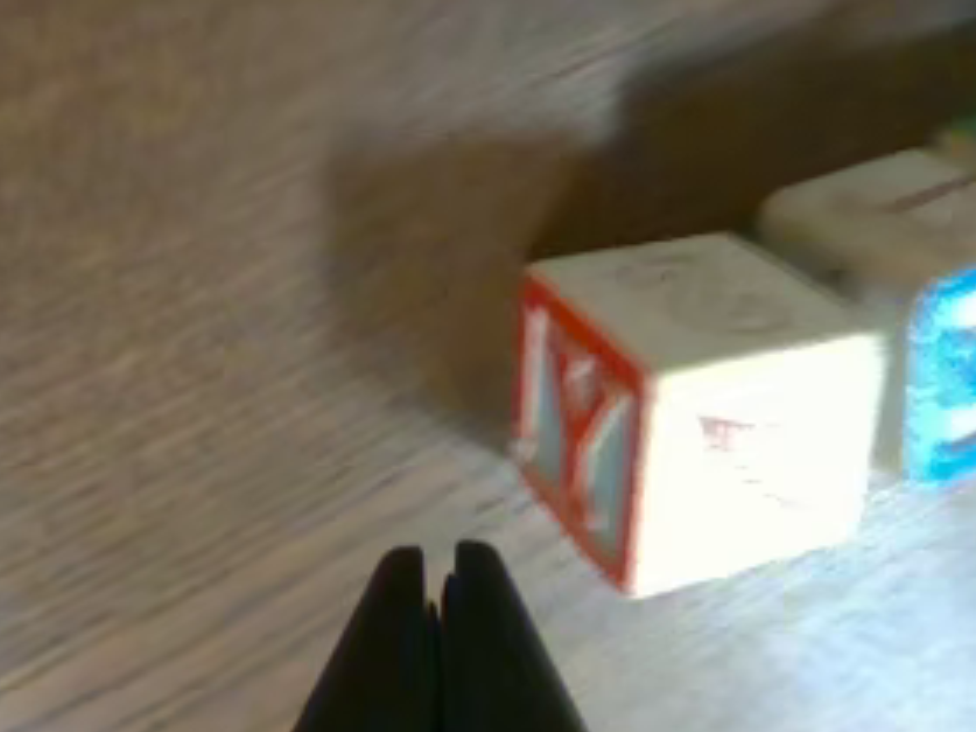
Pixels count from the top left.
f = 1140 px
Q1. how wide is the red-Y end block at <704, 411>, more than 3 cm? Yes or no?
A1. Yes

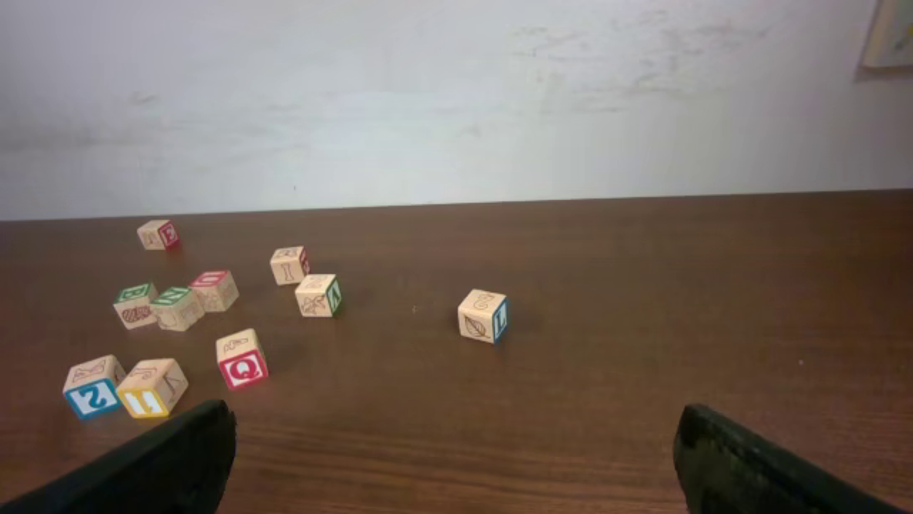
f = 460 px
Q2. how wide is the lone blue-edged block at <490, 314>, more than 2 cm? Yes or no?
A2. Yes

